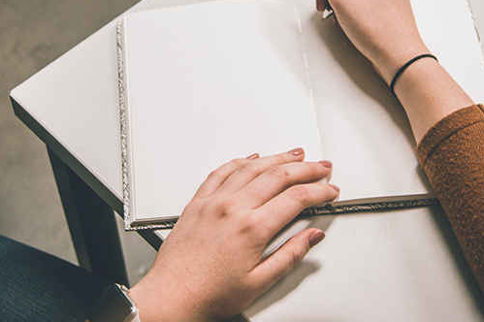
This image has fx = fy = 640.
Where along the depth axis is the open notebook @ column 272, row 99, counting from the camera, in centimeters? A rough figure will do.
Its depth is about 48 centimeters.
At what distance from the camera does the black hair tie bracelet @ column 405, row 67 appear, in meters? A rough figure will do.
Somewhere near 0.47 meters.
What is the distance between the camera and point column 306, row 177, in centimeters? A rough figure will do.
The camera is 44 centimeters from point column 306, row 177.
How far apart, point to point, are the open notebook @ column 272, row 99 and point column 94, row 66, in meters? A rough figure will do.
0.15 meters or so.
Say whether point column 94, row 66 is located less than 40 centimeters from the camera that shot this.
no
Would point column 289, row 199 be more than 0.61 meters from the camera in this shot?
no
